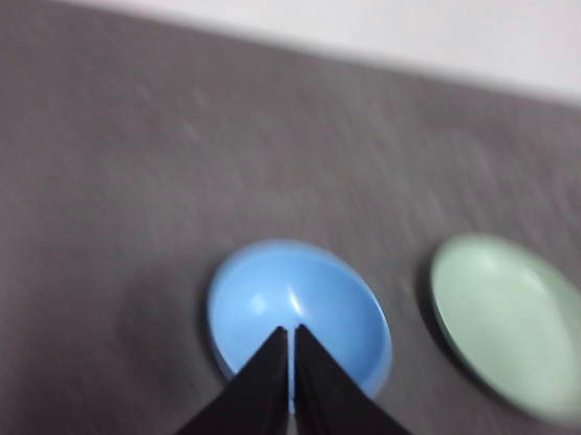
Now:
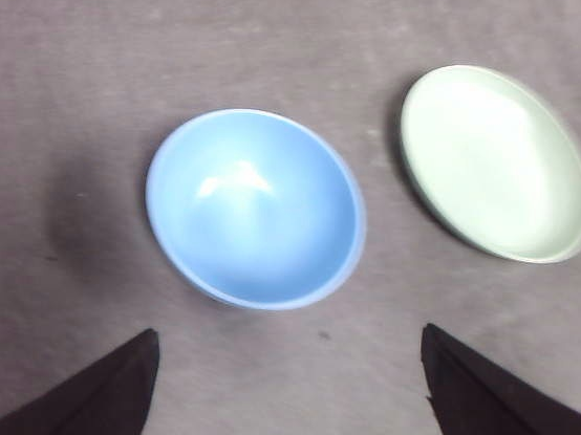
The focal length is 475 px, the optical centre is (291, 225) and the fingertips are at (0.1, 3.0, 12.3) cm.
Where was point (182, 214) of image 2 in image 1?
[236, 326]
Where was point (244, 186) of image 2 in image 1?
[291, 314]
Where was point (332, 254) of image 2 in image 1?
[361, 377]
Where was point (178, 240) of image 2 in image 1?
[229, 347]
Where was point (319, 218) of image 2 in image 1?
[351, 348]
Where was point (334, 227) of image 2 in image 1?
[362, 357]
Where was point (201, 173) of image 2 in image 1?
[255, 297]
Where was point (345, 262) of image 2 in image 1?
[371, 383]
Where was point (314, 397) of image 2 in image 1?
out of view
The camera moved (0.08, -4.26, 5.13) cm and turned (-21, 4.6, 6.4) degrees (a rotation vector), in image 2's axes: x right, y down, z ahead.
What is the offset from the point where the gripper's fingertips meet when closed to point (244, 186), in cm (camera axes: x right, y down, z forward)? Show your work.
Same point in image 1: (291, 314)
Lens distortion: small
Without the rotation = (291, 314) rotated by (21, -4.6, -6.4) degrees = (253, 140)
Parallax in y = 140 - 186 = -46 px
Pixels from centre = 140 - 225 = -85 px
Depth = (focal length × move down - pixels from centre × move ahead) / parallax = (475 × (-4.26) - (-85) × 5.13) / (-46) = (-2023.5 - (-436.05)) / (-46) = -1587.45 / (-46) = 34.5 cm
Right of the camera = (x - centre x) × depth / focal length = (244 - 291) × 34.5 / 475 = -3.4 cm
Down from the camera = (y - centre y) × depth / focal length = (186 - 225) × 34.5 / 475 = -2.8 cm
Offset = (right, down, depth) - fingertips = (-3.4, -2.8, 34.5) - (0.1, 3.0, 12.3) = (-3.5, -5.8, 22.2) cm
Between the fingers? no
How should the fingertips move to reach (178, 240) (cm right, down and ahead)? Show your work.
Same point in image 1: (229, 347)
Lens distortion: small
Without the rotation = (229, 347) rotated by (21, -4.6, -6.4) degrees = (196, 179)
Parallax in y = 179 - 240 = -61 px
Pixels from centre = 179 - 225 = -46 px
Depth = (focal length × move down - pixels from centre × move ahead) / parallax = (475 × (-4.26) - (-46) × 5.13) / (-61) = (-2023.5 - (-235.98)) / (-61) = -1787.52 / (-61) = 29.3 cm
Right of the camera = (x - centre x) × depth / focal length = (178 - 291) × 29.3 / 475 = -7.0 cm
Down from the camera = (y - centre y) × depth / focal length = (240 - 225) × 29.3 / 475 = 0.9 cm
Offset = (right, down, depth) - fingertips = (-7.0, 0.9, 29.3) - (0.1, 3.0, 12.3) = (-7.1, -2.1, 17.0) cm
Between the fingers? no
